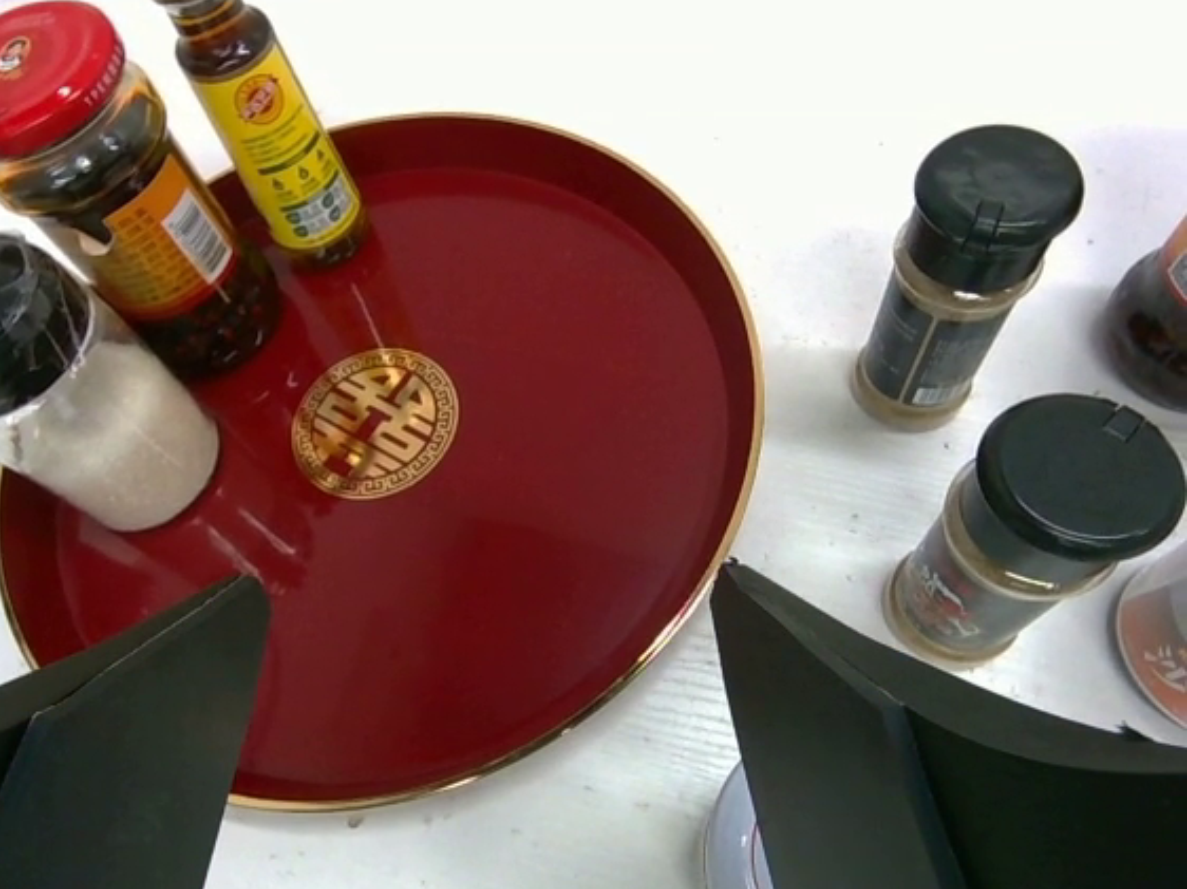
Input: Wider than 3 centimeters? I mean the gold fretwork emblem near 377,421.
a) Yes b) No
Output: a
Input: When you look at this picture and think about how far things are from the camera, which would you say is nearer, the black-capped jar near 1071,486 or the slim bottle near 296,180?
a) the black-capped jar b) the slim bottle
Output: a
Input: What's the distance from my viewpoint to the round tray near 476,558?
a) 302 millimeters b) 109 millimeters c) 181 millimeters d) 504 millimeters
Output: a
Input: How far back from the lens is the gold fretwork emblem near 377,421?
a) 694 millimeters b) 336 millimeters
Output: b
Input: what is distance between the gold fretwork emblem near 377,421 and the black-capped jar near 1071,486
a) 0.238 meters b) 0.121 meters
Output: a
